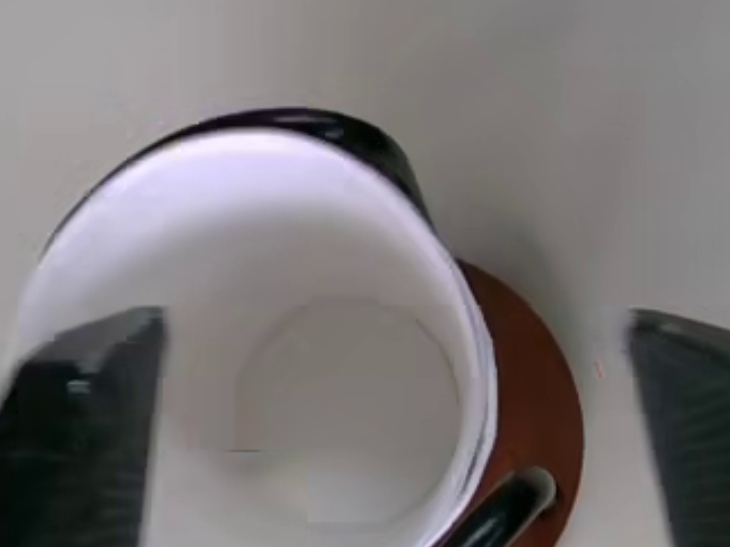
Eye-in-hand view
shallower of the point at column 676, row 349 and the point at column 276, row 340 - the point at column 676, row 349
lens-to-point at column 322, row 202 distance - 5.9 inches
the point at column 263, row 229 distance from the point at column 98, row 229 - 1.1 inches
Euclidean distance the point at column 676, row 349 to the point at column 322, row 202 - 2.8 inches
viewer distance to the point at column 98, row 229 - 5.5 inches
the point at column 310, row 204 z-depth - 5.9 inches
the point at column 276, row 340 / the point at column 310, row 204 distance - 3.7 inches
